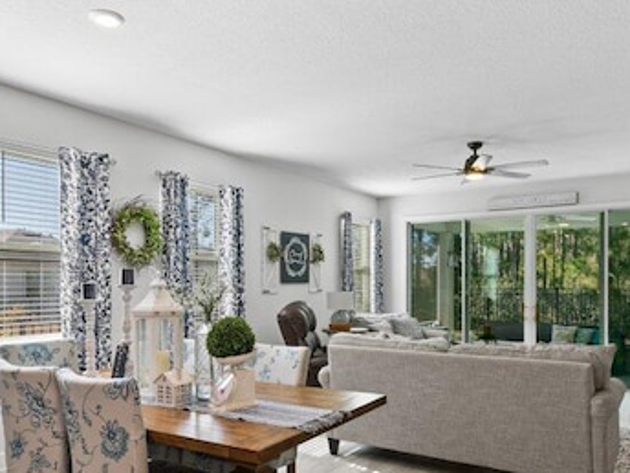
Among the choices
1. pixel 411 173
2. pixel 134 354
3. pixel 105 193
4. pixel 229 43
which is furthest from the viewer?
pixel 411 173

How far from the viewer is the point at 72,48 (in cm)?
343

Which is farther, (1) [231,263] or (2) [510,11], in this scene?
(1) [231,263]

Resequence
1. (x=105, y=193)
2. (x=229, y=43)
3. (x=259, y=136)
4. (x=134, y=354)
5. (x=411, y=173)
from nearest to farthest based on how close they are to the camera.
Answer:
(x=134, y=354), (x=229, y=43), (x=105, y=193), (x=259, y=136), (x=411, y=173)

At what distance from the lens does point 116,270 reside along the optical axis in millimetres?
4662

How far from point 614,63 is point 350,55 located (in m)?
1.68

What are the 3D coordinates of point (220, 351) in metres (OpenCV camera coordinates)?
(-0.42, 0.52, 2.44)

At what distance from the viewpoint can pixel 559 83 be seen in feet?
13.3

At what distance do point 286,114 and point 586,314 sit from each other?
5.12m

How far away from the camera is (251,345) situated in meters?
2.52

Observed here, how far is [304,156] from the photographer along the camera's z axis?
626cm

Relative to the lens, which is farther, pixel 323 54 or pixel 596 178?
pixel 596 178

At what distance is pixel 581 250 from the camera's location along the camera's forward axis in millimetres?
7554

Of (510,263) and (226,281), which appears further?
(510,263)

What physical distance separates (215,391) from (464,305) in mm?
6421

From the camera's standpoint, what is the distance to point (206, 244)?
579cm

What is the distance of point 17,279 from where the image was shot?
13.3 ft

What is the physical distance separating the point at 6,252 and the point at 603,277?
22.6 ft

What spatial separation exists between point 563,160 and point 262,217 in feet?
11.4

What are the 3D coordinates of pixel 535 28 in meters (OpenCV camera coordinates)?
(1.21, -1.13, 3.21)

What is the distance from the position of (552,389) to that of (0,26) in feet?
12.4

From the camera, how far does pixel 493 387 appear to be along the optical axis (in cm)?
351

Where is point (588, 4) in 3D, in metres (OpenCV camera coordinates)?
(1.37, -1.15, 2.95)
